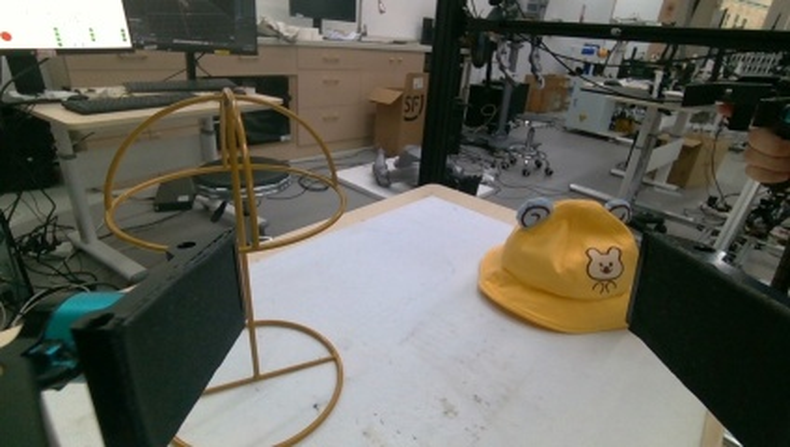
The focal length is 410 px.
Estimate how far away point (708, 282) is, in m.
0.078
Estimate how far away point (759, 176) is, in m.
0.433
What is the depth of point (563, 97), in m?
4.891
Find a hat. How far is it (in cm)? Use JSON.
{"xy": [558, 274], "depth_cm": 46.4}
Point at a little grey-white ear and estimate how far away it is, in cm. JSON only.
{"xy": [535, 209], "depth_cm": 47.9}
